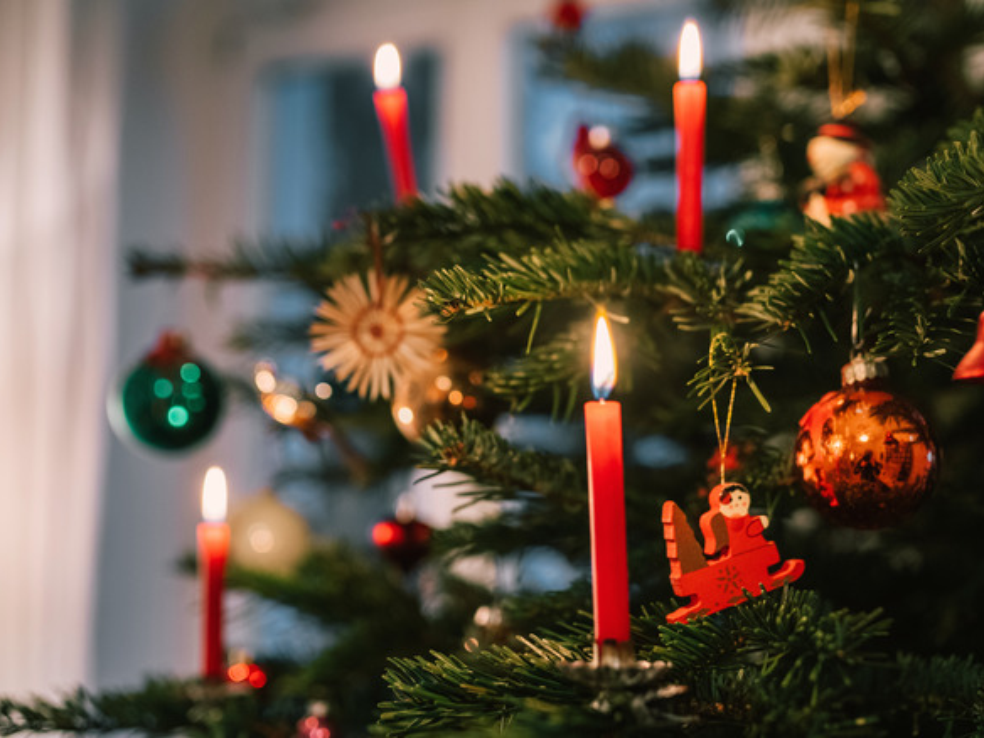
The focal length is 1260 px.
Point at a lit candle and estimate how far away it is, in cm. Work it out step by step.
Location: (607, 504)
Edge pixels: (600, 312), (610, 663)
Size in the image = sqrt((610 - 600)^2 + (663 - 312)^2) = 351 px
Physical size: about 12.4 cm
Distance from the camera = focal length * physical size / size in the image = 1260 * 12.4 / 351 = 44.5 cm
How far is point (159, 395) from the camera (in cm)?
77.7
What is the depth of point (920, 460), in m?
0.482
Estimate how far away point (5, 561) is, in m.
1.051
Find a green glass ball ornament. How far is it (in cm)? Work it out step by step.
Location: (167, 398)
Edge pixels: (137, 438), (197, 359)
Size in the image = sqrt((197 - 137)^2 + (438 - 359)^2) = 99 px
Physical size: about 6.2 cm
Distance from the camera = focal length * physical size / size in the image = 1260 * 6.2 / 99 = 78.9 cm
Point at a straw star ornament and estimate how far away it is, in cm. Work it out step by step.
Location: (374, 334)
Edge pixels: (319, 305), (433, 363)
Size in the image = sqrt((433 - 319)^2 + (363 - 305)^2) = 128 px
Physical size: about 5.9 cm
Distance from the camera = focal length * physical size / size in the image = 1260 * 5.9 / 128 = 58.1 cm
